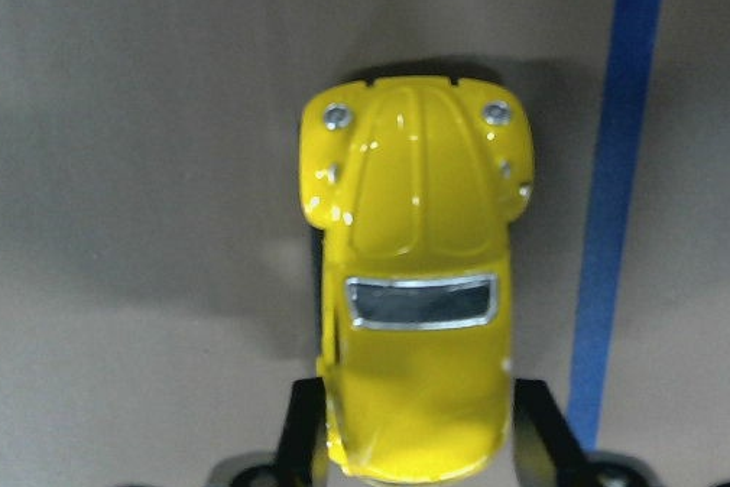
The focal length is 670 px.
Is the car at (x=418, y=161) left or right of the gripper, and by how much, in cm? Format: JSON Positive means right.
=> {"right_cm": -0.4}
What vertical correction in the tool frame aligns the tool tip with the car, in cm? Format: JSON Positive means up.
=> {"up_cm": 6.2}
